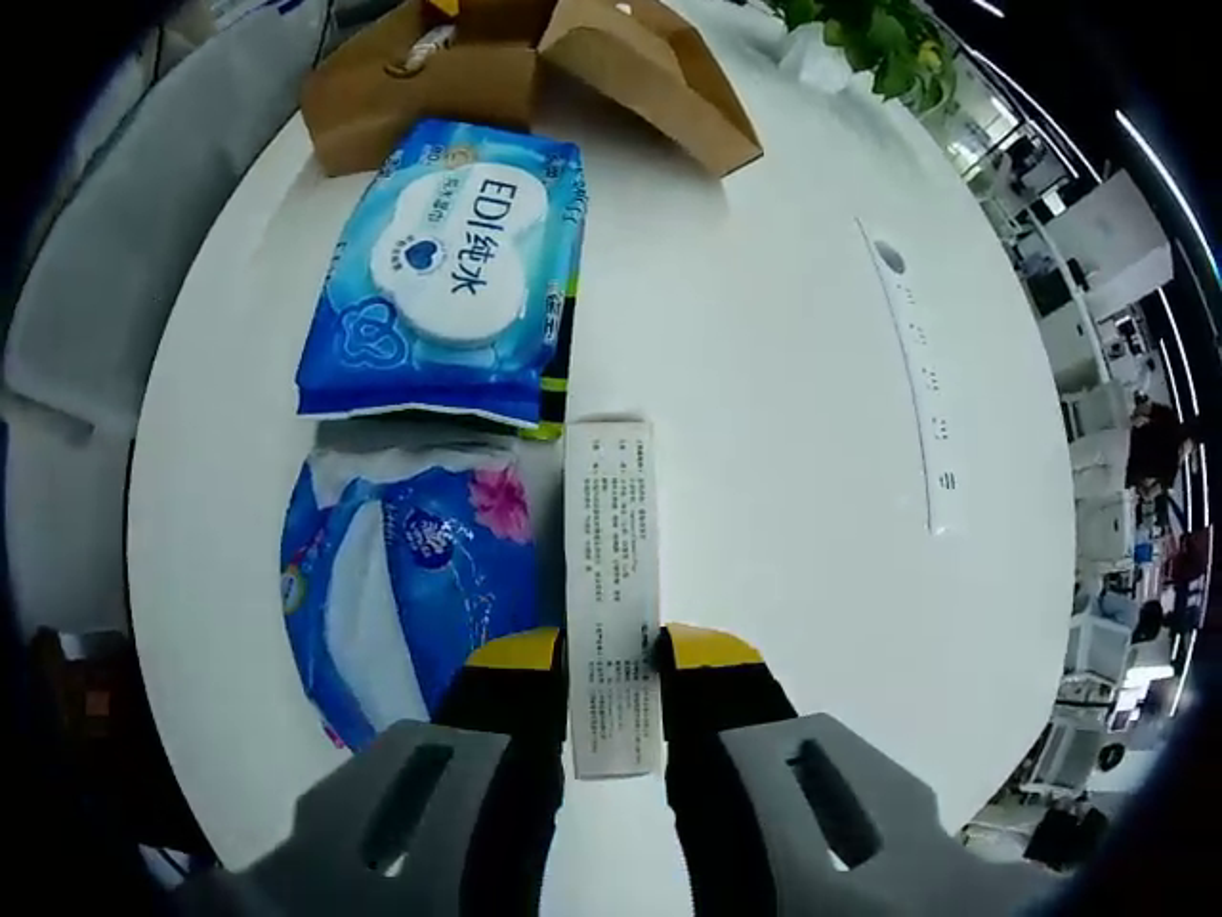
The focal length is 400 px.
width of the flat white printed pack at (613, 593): 2.7 centimeters
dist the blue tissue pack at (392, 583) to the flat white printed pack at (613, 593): 6.8 centimeters
